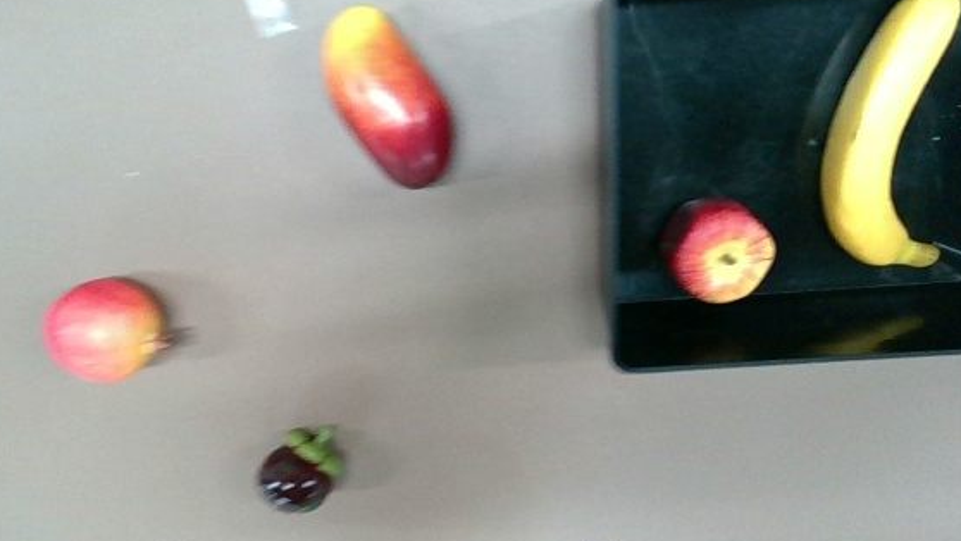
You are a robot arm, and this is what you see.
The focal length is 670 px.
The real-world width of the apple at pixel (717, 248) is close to 7 centimetres.
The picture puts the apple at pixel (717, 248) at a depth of 43 centimetres.
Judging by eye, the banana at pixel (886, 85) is 41 centimetres from the camera.
